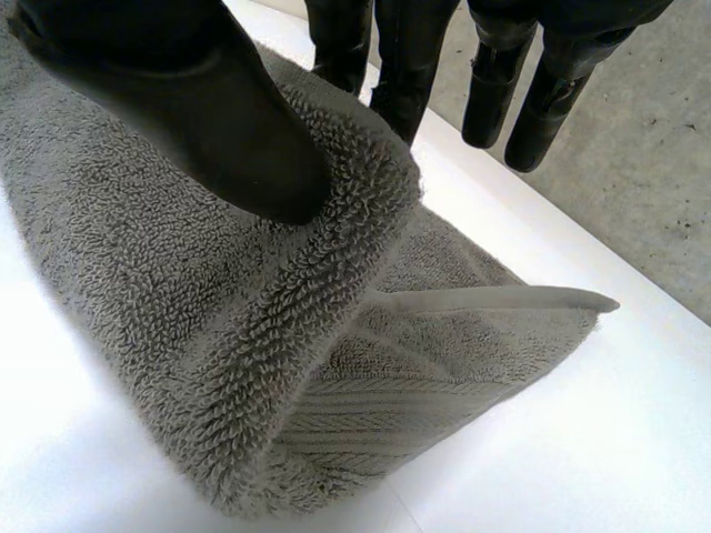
I'd like to know which is nearer the camera: the surface at (628, 398) or the surface at (634, 264).
Answer: the surface at (628, 398)
Is the surface at (441, 76) out past 100 centimeters from the camera?
Answer: nope
For this image, determine the depth of the surface at (658, 294). No need to be exact.
Answer: ~53 centimeters
If you measured straight from the surface at (450, 188) to the surface at (610, 126) with a ruler, what would you get? No need to be exact.
Answer: ~25 centimeters
Tell me how far into the scene the surface at (450, 188) sits, measured from the camera. No need to be exact.
Answer: ~52 centimeters
How far back from the lens is the surface at (544, 192)? No need to be exact.
Answer: ~64 centimeters
